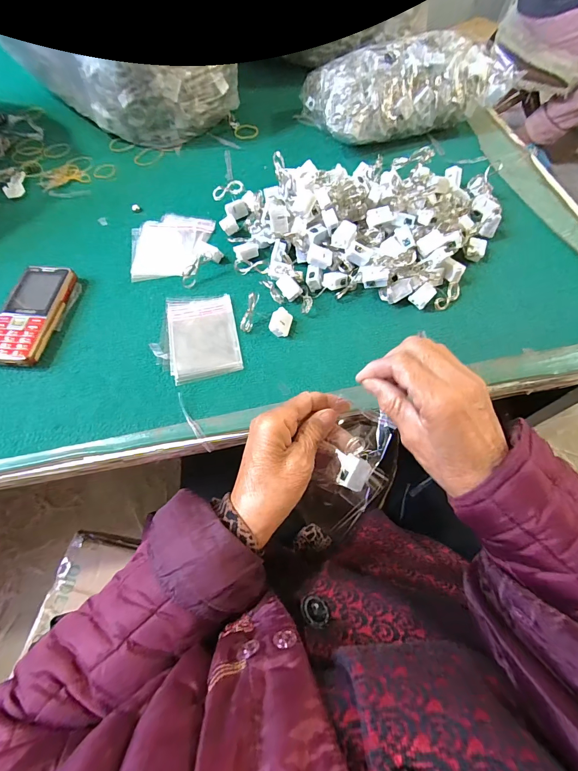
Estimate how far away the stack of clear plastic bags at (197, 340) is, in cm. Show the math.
Endpoints: (150, 347), (236, 330)
Physical span ≈ 9.5 cm
Span in pixels = √((236 − 150)² + (347 − 330)²) = 88 px
Focal length ≈ 340 px
Distance = focal length × physical span / span in pixels = 340 × 9.5 / 88 = 36.7 cm
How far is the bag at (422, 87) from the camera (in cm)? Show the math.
Endpoints: (302, 113), (512, 63)
Physical span ≈ 32.3 cm
Span in pixels = √((512 − 302)² + (113 − 63)²) = 216 px
Distance = focal length × physical span / span in pixels = 340 × 32.3 / 216 = 50.8 cm
